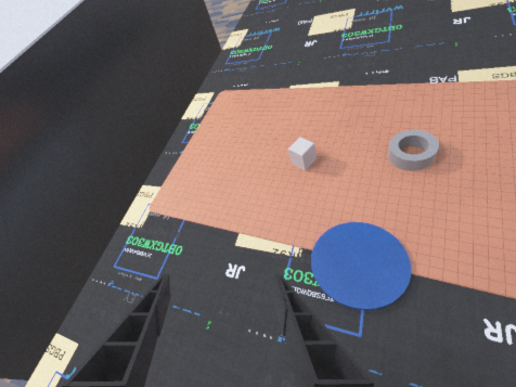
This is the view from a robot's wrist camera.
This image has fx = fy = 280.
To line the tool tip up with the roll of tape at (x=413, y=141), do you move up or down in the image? up
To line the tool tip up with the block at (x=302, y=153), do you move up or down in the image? up
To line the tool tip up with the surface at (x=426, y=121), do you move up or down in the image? up
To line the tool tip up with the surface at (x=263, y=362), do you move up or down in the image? down
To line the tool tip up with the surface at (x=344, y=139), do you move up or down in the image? up
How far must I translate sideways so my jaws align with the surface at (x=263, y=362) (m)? 0.039m right
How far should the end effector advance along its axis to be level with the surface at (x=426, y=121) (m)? 0.253m
